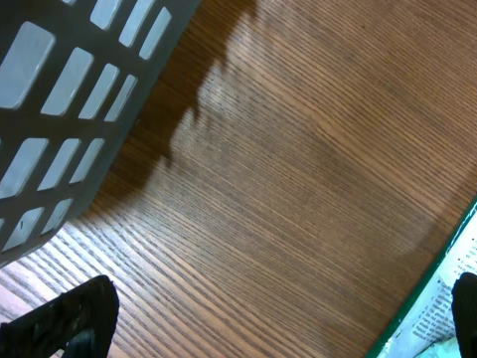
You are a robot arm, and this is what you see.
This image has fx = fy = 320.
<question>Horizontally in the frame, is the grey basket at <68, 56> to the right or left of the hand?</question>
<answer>left</answer>
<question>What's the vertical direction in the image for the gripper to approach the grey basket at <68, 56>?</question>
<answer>up</answer>
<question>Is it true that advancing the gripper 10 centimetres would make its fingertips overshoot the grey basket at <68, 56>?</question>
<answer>yes</answer>
